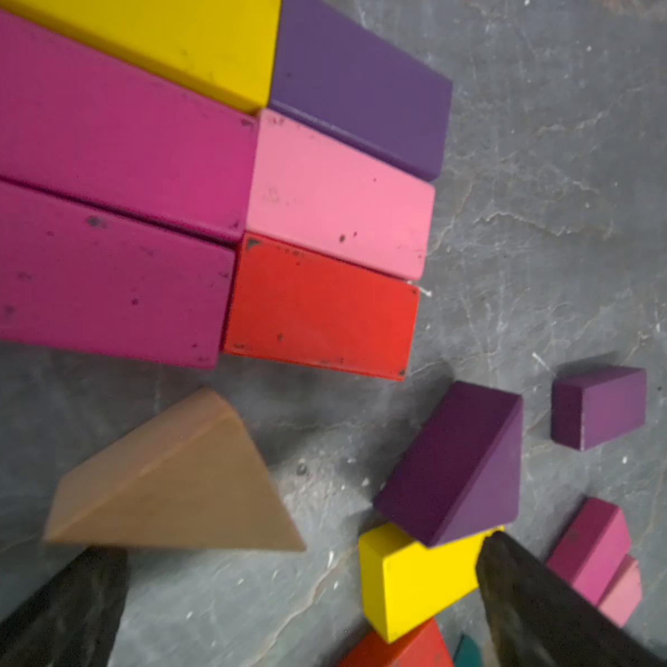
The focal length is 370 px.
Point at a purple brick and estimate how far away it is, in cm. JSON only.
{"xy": [598, 401], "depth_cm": 17.5}
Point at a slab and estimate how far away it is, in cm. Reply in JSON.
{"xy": [16, 265], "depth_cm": 7.3}
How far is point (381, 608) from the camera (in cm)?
12.7
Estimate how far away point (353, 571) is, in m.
0.14
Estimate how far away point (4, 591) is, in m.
0.09
